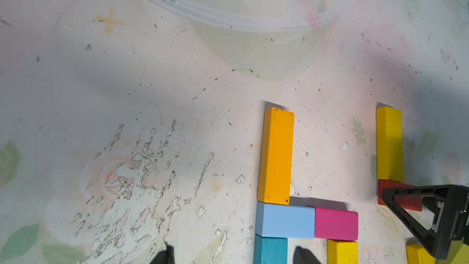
Q1. Work out how far the gripper fingertips are from the long amber-yellow block at (276, 159).
A1. 5.1 in

Q2. How far ahead of your fingertips is the light blue block at (286, 221), counting only the way the gripper faces?
A2. 3.4 in

Q3. Relative to my fingertips, how far to the side is the light blue block at (286, 221)?
A3. right 2.0 in

Q4. Estimate how much forward motion is left before the fingertips draw even with the short magenta block at (336, 225).
A4. 3.9 in

Q5. What lateral correction lines the TCP up with the short magenta block at (336, 225)?
A5. right 4.3 in

